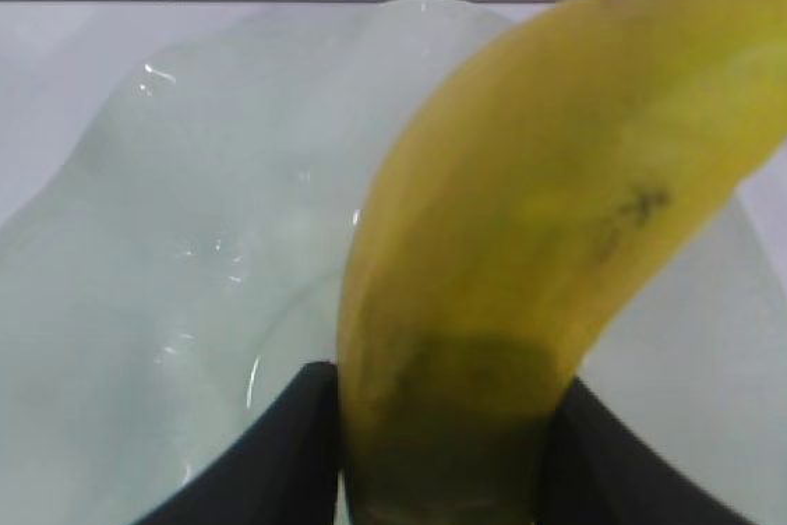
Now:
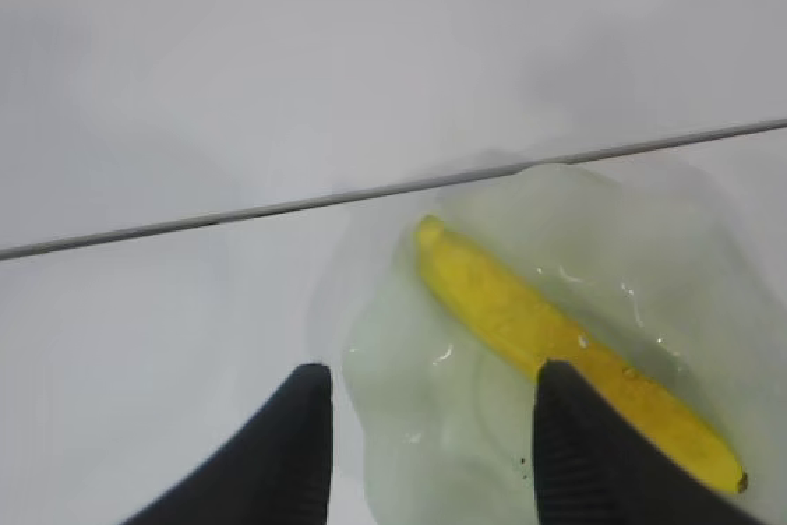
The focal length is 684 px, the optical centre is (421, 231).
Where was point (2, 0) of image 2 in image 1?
out of view
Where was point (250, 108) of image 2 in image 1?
out of view
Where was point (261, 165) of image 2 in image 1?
out of view
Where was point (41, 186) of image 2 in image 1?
out of view
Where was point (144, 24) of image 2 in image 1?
out of view
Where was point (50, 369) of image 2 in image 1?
out of view
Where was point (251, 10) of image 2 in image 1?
out of view
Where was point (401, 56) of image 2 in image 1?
out of view
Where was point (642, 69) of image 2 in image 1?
out of view
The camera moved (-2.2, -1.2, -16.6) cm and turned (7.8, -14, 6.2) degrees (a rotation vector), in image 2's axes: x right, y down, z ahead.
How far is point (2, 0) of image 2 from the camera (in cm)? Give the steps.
In image 1: out of view, so can't triangulate
Depth by eye ≈ 45.1 cm
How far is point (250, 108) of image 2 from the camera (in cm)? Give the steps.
In image 1: out of view, so can't triangulate
Depth by eye ≈ 42.6 cm
